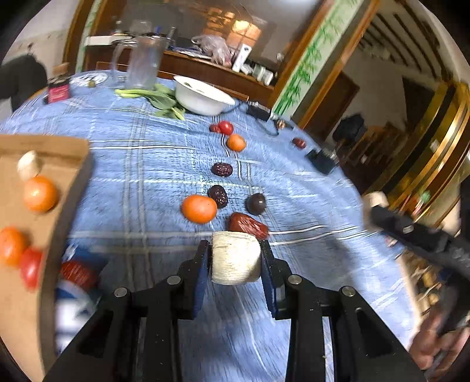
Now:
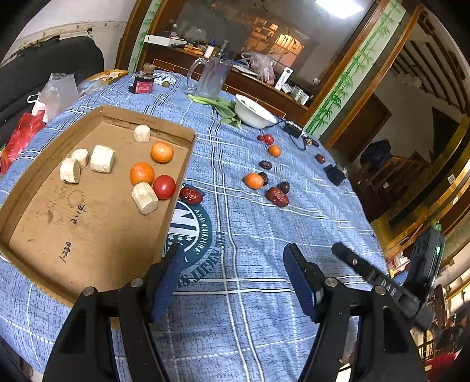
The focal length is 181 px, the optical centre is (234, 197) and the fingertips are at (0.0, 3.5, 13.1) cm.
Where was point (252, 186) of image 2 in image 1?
[197, 219]
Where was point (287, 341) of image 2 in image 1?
out of view
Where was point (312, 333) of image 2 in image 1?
out of view
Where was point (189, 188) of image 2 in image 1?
[76, 259]
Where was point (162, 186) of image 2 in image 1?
[29, 269]
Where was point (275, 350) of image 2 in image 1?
out of view
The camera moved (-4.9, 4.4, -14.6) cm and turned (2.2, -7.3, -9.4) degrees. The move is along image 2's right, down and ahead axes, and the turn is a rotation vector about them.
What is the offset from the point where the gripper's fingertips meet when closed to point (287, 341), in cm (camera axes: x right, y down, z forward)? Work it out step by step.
Same point in image 1: out of view, so can't triangulate
Depth ≈ 15.8 cm
Right of the camera ≈ 6.3 cm
Down from the camera ≈ 17.1 cm
From the fingertips = (right, down, depth) - fingertips = (6.3, 17.1, 15.8) - (0.0, 3.5, 13.1) = (6.3, 13.6, 2.7) cm
Would the fingertips close on that exact spot? no
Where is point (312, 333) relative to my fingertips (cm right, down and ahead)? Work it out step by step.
Same point in image 1: out of view, so can't triangulate
Depth ≈ 17.2 cm
Right of the camera ≈ 10.4 cm
Down from the camera ≈ 18.0 cm
From the fingertips = (right, down, depth) - fingertips = (10.4, 18.0, 17.2) - (0.0, 3.5, 13.1) = (10.4, 14.5, 4.1) cm
Would the fingertips close on that exact spot? no
